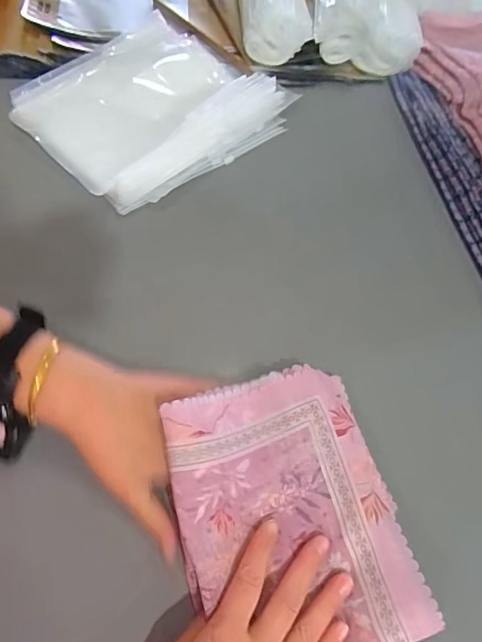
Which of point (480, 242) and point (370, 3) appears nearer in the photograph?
point (480, 242)

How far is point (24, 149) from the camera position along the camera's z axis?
53.0 centimetres

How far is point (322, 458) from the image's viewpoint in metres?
0.379

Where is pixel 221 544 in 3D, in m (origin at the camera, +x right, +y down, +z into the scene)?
(-0.015, 0.159, 0.333)

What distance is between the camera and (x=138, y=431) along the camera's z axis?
345 mm

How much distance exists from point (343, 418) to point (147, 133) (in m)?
0.370

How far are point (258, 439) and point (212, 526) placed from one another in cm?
7.2

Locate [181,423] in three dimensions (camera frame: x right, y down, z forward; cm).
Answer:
(-4.3, 7.3, 33.1)

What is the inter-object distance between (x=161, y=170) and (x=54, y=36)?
0.256 meters

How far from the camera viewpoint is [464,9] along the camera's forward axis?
0.698 metres

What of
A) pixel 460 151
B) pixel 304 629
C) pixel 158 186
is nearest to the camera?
pixel 304 629

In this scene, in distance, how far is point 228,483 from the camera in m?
0.340

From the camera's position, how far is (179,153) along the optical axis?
50.5cm

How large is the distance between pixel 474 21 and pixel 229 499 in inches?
27.89

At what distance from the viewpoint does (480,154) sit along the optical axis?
0.546 metres

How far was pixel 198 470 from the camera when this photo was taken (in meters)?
0.330

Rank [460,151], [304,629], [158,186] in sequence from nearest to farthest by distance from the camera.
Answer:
[304,629], [158,186], [460,151]

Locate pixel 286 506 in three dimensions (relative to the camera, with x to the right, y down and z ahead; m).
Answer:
(0.033, 0.143, 0.364)

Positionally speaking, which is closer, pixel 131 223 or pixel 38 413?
pixel 38 413

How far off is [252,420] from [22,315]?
195 millimetres

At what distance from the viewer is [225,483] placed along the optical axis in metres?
0.339

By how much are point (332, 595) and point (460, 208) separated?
15.99 inches
